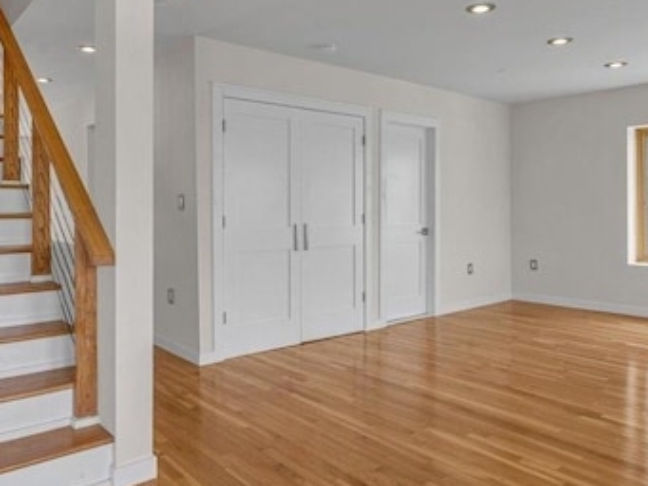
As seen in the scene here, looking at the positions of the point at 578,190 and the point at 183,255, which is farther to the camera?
the point at 578,190

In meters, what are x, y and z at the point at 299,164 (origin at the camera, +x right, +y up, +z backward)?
(-0.22, 0.71, -4.76)

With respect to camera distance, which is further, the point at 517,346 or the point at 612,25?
the point at 517,346

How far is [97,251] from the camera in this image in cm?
224

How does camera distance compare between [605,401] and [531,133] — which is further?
[531,133]

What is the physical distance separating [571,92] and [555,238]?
173cm

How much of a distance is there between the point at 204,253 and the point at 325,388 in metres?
1.38

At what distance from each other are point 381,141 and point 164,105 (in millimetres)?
2119

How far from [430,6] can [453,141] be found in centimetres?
287

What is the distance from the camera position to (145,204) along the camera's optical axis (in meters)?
2.40

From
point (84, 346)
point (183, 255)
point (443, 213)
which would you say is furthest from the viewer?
point (443, 213)

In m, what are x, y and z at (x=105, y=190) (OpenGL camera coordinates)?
(-0.98, 0.24, -2.39)

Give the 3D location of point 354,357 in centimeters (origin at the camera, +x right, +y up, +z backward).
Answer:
(23, -90, -445)

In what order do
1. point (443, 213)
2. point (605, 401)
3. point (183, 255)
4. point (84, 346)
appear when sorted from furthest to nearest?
point (443, 213) > point (183, 255) > point (605, 401) > point (84, 346)

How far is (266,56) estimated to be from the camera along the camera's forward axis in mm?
4483

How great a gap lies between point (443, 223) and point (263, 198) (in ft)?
7.98

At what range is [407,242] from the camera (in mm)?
5863

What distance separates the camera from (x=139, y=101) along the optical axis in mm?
2330

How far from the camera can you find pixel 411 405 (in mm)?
3427

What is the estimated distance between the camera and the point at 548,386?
3.78m

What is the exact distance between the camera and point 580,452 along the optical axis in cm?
280

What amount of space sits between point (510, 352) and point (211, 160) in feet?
9.50

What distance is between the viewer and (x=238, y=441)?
9.52ft
